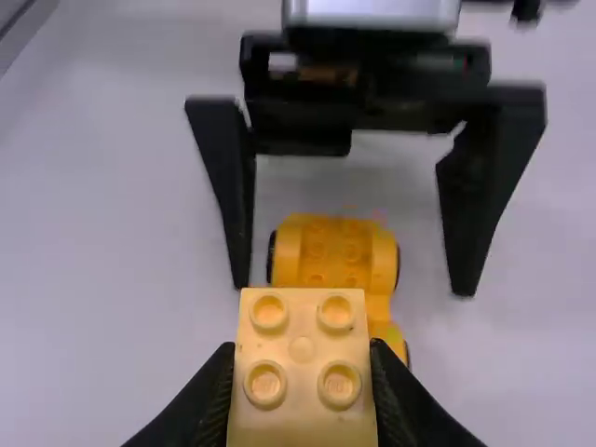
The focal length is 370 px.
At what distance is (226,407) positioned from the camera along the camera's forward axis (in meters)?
0.077

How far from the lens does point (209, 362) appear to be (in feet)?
0.260

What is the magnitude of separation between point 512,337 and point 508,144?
0.312ft

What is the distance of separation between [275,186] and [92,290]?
0.113 meters

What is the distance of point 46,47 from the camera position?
295 millimetres

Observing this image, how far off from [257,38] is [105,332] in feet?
0.480

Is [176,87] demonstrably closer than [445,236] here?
No

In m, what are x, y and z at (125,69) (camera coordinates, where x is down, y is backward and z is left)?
(-0.125, -0.284, 0.137)

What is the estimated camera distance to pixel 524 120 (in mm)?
137

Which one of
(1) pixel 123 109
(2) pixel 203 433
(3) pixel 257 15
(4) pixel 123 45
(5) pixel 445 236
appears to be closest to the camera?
(2) pixel 203 433

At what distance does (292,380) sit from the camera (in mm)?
83

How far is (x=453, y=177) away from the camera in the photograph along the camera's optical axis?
0.171 m

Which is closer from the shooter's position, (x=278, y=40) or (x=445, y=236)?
(x=278, y=40)

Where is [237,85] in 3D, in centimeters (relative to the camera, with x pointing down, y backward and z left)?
(-10.9, -27.7, 4.7)

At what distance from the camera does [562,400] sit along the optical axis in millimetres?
160

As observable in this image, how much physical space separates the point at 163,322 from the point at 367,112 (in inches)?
5.28

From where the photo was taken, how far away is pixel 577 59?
12.52 inches
